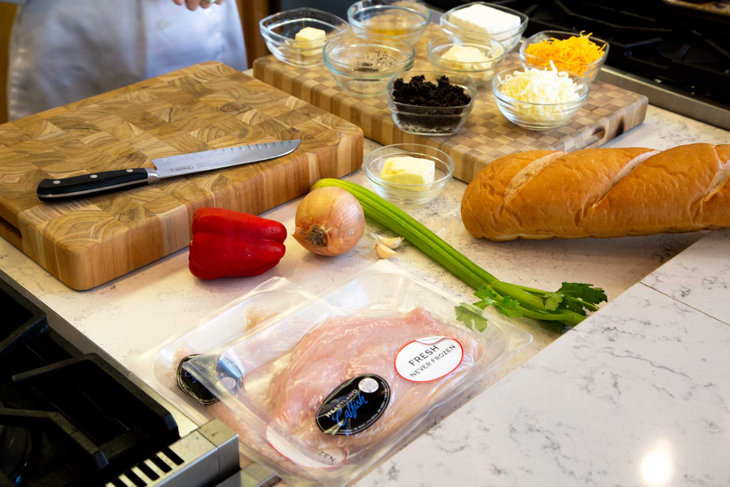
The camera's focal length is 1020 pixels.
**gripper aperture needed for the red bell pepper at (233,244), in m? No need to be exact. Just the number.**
0.07

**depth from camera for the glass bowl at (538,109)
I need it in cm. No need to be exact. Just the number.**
126

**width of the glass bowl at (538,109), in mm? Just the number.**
103

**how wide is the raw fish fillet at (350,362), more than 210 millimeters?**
Nope.

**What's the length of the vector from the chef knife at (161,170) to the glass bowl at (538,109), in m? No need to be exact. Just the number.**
0.46

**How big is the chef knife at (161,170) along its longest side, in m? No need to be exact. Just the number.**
0.29

